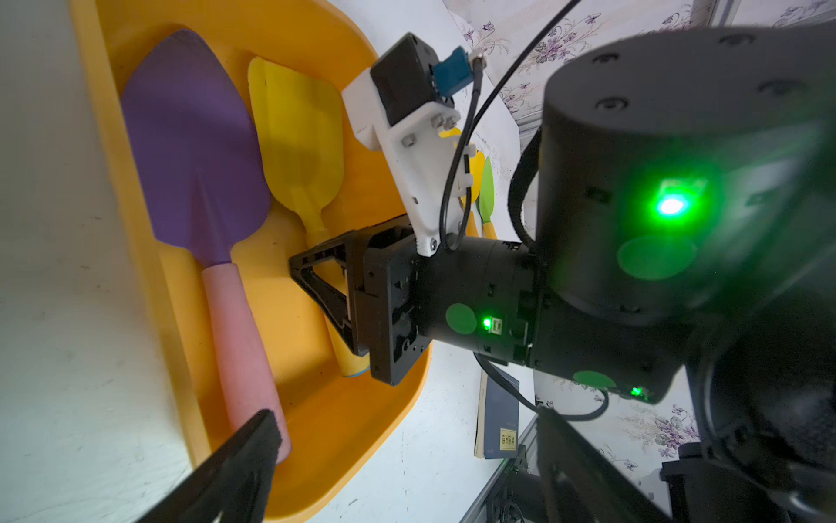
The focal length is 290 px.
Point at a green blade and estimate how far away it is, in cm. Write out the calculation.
Pixel: (486, 195)
Edge pixels: (486, 158), (486, 222)
Apparent span = 222 − 158 = 64 px
True span ≈ 11.4 cm
Distance from the camera = focal length × true span ÷ apparent span = 290 × 11.4 ÷ 64 = 51.7 cm
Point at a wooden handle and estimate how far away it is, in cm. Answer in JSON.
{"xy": [248, 384], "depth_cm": 15.8}
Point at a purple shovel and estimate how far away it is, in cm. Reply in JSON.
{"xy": [187, 117], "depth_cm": 15.7}
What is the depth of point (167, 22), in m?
0.152
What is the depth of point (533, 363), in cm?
12.8
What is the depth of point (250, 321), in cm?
16.6
